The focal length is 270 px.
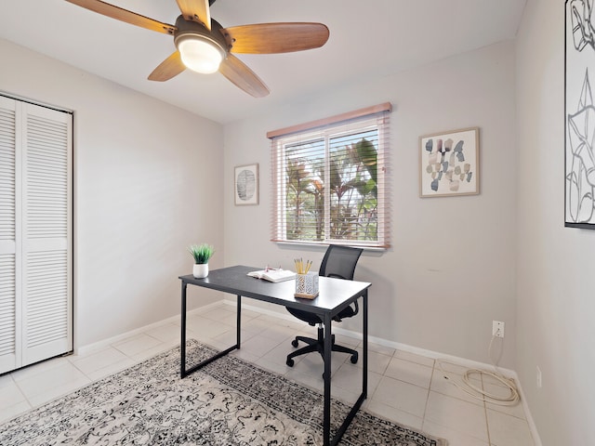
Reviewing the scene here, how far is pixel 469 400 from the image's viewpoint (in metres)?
1.79

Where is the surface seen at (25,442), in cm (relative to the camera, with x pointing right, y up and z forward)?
(-147, -119, 144)

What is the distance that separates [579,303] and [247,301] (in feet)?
10.6

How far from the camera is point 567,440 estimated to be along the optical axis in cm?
106

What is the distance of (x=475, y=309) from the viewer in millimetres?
2145

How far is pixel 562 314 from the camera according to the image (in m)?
1.15

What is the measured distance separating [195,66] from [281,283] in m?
1.49

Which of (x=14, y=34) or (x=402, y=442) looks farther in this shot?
(x=14, y=34)

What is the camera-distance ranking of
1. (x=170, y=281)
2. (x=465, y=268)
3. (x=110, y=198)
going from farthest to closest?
(x=170, y=281) → (x=110, y=198) → (x=465, y=268)

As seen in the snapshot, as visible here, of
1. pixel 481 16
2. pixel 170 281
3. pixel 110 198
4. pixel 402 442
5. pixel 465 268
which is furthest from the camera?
pixel 170 281

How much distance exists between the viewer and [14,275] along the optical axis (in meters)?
2.13

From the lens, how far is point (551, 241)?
131 cm

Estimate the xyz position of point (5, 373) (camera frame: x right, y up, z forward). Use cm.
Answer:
(-229, -118, 208)

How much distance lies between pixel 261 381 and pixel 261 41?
7.49 feet

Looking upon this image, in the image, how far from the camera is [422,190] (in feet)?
7.66

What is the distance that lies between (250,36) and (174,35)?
0.43m

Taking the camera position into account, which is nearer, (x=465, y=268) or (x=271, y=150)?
(x=465, y=268)

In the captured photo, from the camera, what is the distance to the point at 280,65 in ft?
7.77

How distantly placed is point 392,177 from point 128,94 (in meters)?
2.83

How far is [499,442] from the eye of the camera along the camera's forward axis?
1448 millimetres

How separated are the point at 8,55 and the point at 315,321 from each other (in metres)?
3.14

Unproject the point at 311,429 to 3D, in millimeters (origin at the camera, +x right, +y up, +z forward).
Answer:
(83, -1197, 1536)

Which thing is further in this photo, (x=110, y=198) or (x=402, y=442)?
(x=110, y=198)
